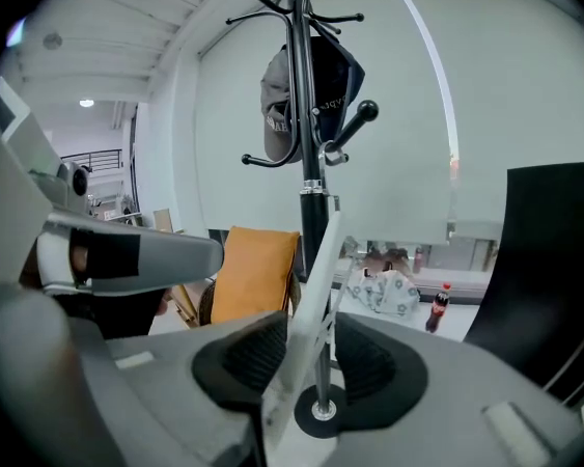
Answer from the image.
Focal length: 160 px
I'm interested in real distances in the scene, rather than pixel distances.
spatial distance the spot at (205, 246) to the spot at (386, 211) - 678 mm
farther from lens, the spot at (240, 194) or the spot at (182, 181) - The spot at (182, 181)
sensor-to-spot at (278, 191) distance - 877 mm
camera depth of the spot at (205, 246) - 90 mm
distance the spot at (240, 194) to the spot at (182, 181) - 665 mm
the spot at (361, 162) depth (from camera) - 594 mm
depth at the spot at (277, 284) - 611 mm
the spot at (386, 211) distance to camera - 588 mm
